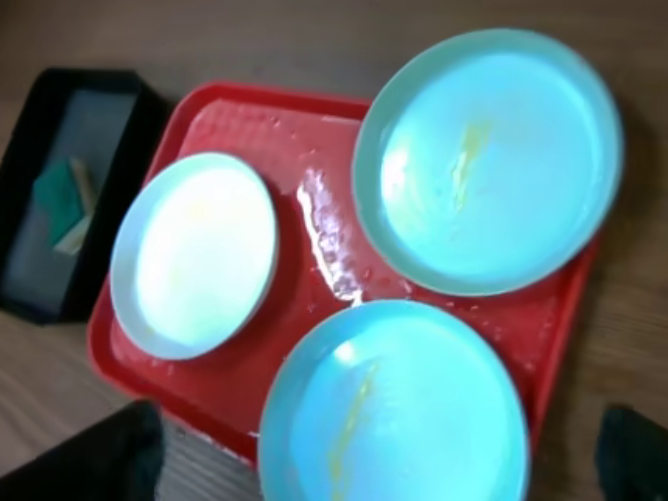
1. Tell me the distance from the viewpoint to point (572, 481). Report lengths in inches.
11.5 inches
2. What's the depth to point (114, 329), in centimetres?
50.2 centimetres
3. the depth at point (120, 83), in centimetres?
55.0 centimetres
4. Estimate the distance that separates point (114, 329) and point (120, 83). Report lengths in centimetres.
25.7 centimetres
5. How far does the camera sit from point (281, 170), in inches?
17.6 inches
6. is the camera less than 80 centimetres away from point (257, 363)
yes
